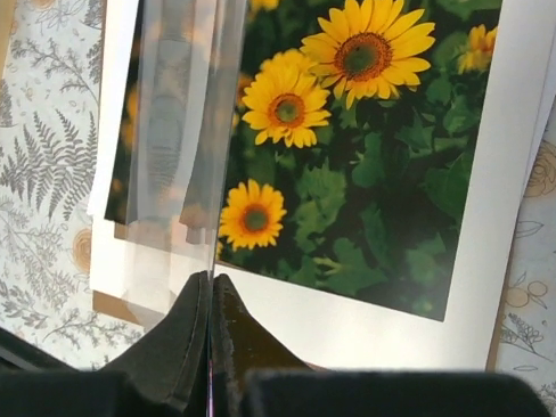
The surface at (433, 193) or the surface at (17, 31): which one is nearer the camera?
The surface at (433, 193).
Calculate the distance from the surface at (173, 351) to the surface at (19, 58).
446 mm.
How far from the surface at (539, 316) is the surface at (373, 235)?
94 mm.
Tell me the distance from the viewpoint to the surface at (539, 316).
274 mm.
Check which of the surface at (173, 351) and the surface at (19, 58) is farther from the camera.
The surface at (19, 58).
Report the depth value at the surface at (369, 252).
307 mm.
Please tell me the depth of the surface at (373, 235) as seen from the camera.
306 mm.
